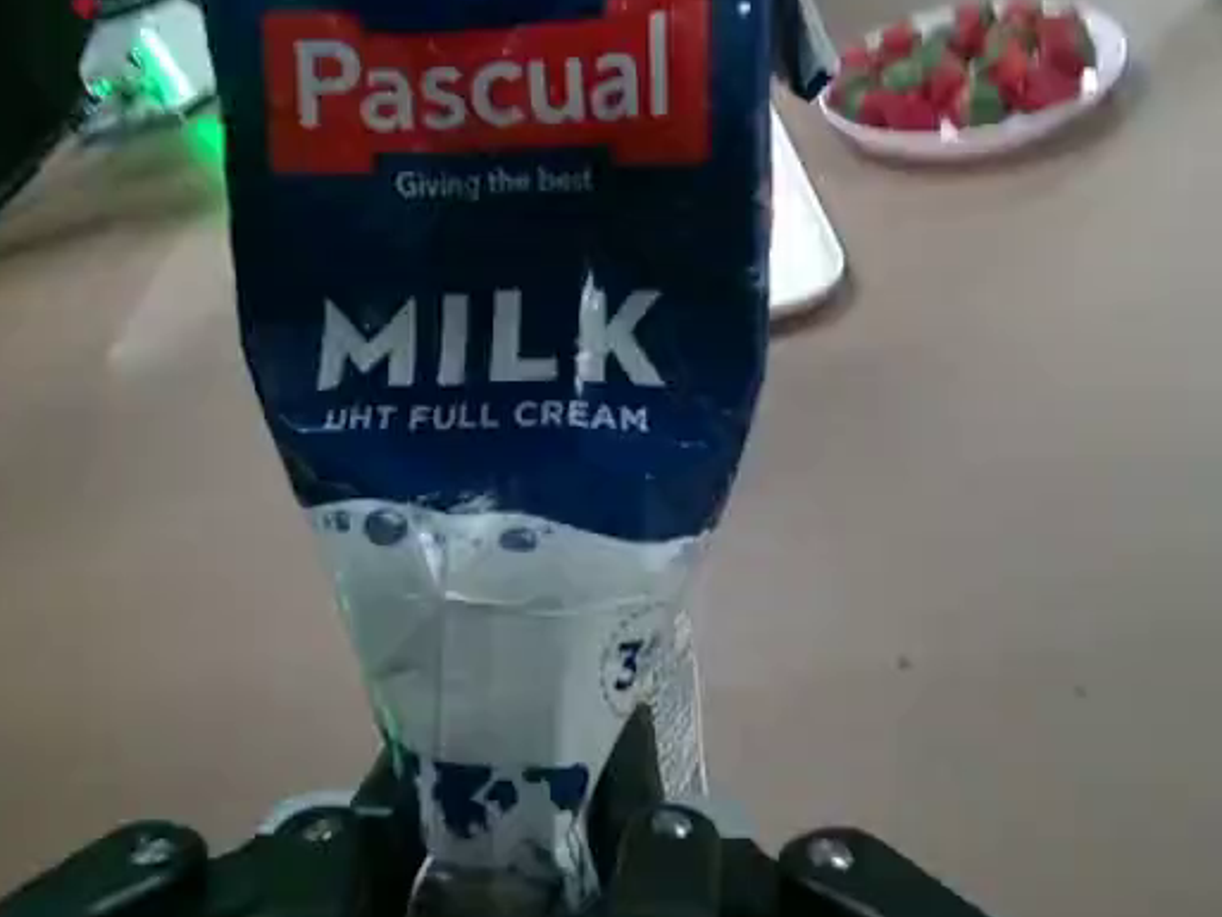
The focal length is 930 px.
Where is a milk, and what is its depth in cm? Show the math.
Pixel: (508, 275)
Edge pixels: (259, 399), (767, 335)
Apparent size = √((767 - 259)² + (399 - 335)²) = 512 px
True size ≈ 5.6 cm
Distance from the camera = focal length × true size / apparent size = 930 × 5.6 / 512 = 10.2 cm
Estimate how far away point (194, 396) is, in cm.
61.3
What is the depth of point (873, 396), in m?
0.432
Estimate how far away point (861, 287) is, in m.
0.492
